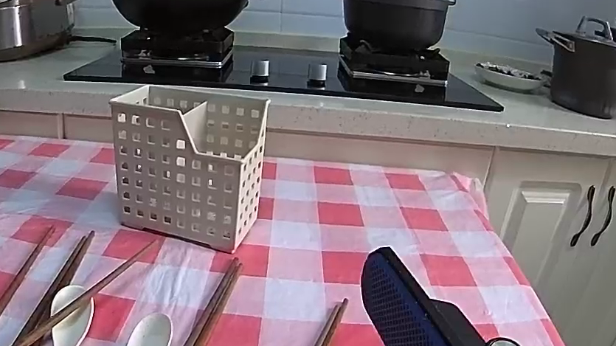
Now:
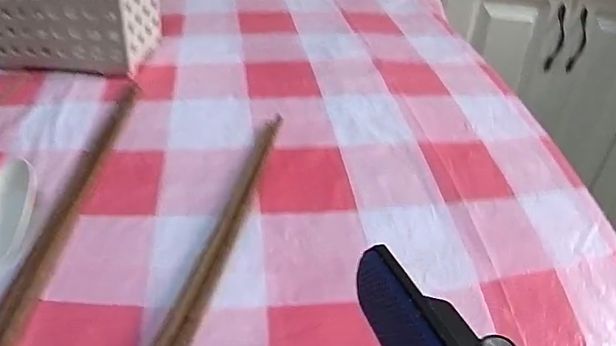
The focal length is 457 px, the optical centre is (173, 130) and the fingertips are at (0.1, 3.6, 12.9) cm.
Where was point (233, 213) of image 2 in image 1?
out of view
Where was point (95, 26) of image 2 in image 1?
[213, 210]
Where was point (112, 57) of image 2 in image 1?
[222, 236]
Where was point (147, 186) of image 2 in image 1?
[248, 343]
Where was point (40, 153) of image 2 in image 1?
[165, 306]
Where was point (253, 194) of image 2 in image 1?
out of view
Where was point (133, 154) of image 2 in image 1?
[237, 318]
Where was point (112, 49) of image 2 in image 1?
[224, 230]
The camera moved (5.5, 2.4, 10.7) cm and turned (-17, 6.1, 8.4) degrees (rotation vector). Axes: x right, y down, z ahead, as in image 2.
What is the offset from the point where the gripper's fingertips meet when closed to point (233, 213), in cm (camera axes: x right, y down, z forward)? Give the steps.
Same point in image 1: out of view, so can't triangulate
Estimated depth ≈ 24.1 cm
Right of the camera = (x - centre x) × depth / focal length = (233 - 173) × 24.1 / 457 = 3.2 cm
Down from the camera = (y - centre y) × depth / focal length = (213 - 130) × 24.1 / 457 = 4.4 cm
Offset = (right, down, depth) - fingertips = (3.2, 4.4, 24.1) - (0.1, 3.6, 12.9) = (3.1, 0.8, 11.2) cm
Would the fingertips close on that exact spot? no
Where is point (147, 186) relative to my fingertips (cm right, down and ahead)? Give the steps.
Same point in image 1: (248, 343)
Lens distortion: too large to triangulate
Estimated depth ≈ 26.9 cm
Right of the camera = (x - centre x) × depth / focal length = (147 - 173) × 26.9 / 457 = -1.5 cm
Down from the camera = (y - centre y) × depth / focal length = (186 - 130) × 26.9 / 457 = 3.3 cm
Offset = (right, down, depth) - fingertips = (-1.5, 3.3, 26.9) - (0.1, 3.6, 12.9) = (-1.6, -0.3, 14.0) cm
Would the fingertips close on that exact spot? no
